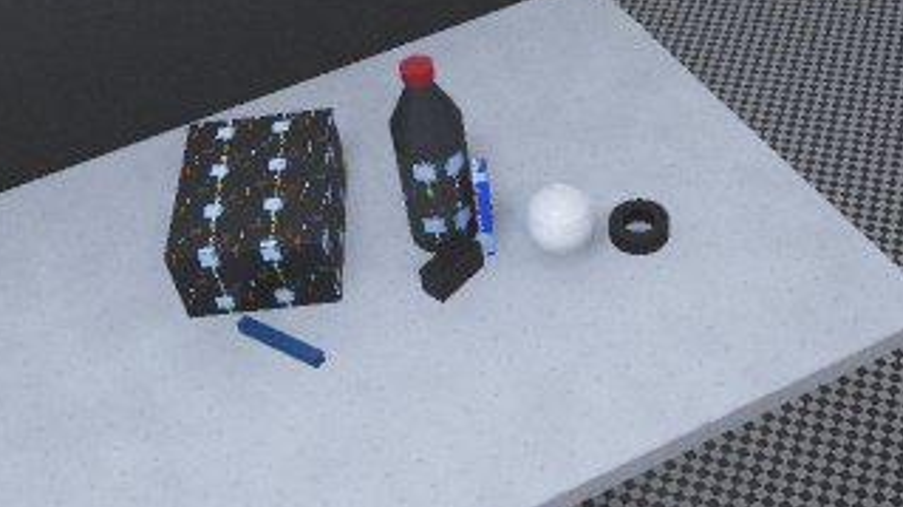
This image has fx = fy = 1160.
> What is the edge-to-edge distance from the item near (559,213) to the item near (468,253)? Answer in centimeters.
4.4
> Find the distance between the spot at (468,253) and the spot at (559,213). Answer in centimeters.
9.3
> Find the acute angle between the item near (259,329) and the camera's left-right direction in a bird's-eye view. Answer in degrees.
33
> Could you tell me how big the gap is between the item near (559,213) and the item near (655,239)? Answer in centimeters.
1.6
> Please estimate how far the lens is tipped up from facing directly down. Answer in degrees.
45
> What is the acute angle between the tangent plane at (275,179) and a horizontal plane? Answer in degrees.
0
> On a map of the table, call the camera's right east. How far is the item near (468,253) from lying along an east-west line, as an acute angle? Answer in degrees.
48
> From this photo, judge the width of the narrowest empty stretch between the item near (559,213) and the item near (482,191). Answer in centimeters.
3.1
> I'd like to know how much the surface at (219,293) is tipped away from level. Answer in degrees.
90
